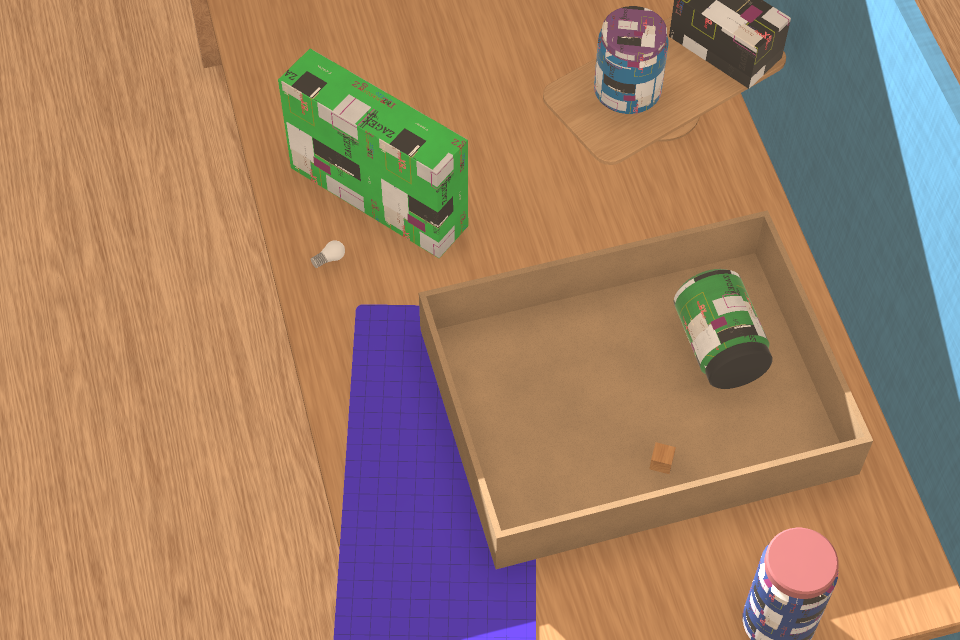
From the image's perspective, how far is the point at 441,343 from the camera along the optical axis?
190.9 cm

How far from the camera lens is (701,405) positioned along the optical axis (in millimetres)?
1868

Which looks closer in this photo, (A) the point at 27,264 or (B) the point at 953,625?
(B) the point at 953,625

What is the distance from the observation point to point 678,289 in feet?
6.389

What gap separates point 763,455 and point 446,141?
0.476 m

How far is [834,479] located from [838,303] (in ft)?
1.134

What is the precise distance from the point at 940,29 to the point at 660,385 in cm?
134.9

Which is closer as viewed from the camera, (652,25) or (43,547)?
(652,25)

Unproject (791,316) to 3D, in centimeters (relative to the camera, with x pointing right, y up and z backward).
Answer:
(34.2, 0.4, -190.2)

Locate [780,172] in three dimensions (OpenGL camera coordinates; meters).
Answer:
(0.383, 0.188, -2.208)

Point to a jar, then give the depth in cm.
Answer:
(791, 586), 159.9 cm

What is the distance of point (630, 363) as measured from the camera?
1896 millimetres

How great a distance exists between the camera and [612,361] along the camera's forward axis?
189.7cm

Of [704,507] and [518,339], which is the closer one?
[704,507]

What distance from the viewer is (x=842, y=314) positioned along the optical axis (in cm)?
209.9

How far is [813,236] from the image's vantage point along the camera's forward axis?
2139mm

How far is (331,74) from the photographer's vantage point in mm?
1909

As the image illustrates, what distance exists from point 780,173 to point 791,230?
0.748 feet
